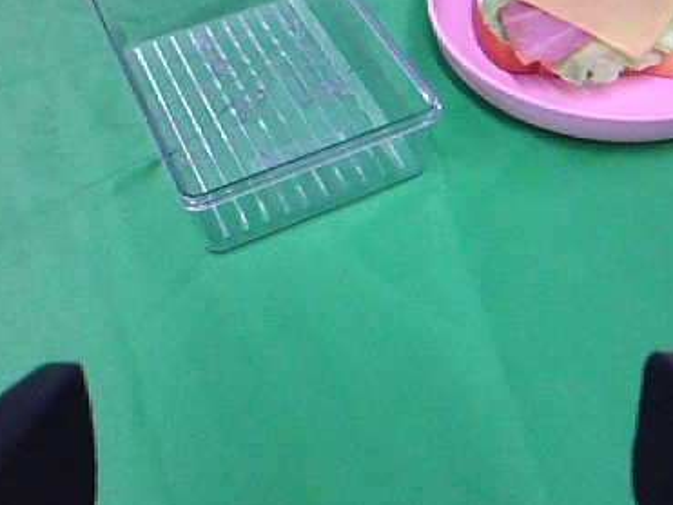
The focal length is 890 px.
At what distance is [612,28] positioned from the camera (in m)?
0.482

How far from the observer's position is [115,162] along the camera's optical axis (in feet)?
1.595

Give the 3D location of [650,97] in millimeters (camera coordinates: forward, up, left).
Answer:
(483, 85, -172)

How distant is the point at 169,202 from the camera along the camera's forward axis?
0.467 meters

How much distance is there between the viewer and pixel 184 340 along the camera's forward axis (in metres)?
0.418

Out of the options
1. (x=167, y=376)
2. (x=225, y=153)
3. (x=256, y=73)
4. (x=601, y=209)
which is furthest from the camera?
(x=256, y=73)

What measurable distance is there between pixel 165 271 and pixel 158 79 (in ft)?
0.454

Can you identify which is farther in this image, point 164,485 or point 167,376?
point 167,376

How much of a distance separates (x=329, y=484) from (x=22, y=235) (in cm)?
20.5

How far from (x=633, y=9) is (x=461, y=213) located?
15.9 cm

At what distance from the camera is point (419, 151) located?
0.457 metres

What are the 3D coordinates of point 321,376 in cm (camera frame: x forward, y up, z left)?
(40.3, -5.5, 0.6)

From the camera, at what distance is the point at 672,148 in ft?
1.535

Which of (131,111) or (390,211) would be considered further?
(131,111)

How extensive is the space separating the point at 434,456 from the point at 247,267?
0.129 meters

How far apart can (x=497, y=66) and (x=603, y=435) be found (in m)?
0.220

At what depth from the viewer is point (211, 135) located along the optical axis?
1.617 feet

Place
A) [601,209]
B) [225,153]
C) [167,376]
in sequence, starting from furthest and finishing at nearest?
[225,153] → [601,209] → [167,376]

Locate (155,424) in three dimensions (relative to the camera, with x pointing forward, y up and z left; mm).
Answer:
(395, -73, 78)

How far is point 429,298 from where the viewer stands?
422 millimetres

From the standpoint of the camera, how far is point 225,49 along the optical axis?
53.3 cm

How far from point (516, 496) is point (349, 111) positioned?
0.228 metres

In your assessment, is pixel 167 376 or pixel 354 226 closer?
pixel 167 376
